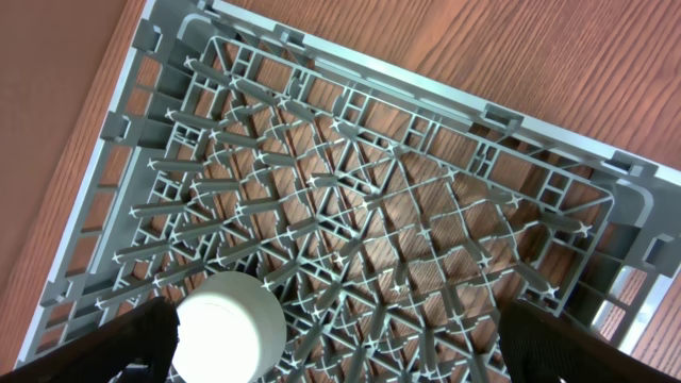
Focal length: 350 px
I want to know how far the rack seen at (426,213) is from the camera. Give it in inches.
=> 14.6 in from the camera.
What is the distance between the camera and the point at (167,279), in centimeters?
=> It's about 38.2 cm away.
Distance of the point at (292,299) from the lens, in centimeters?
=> The camera is 40.1 cm from the point at (292,299).
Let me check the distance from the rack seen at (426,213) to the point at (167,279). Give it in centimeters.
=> Roughly 29.4 cm in a straight line.
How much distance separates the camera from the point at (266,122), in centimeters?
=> About 40.5 cm.
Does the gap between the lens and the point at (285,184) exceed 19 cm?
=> Yes.
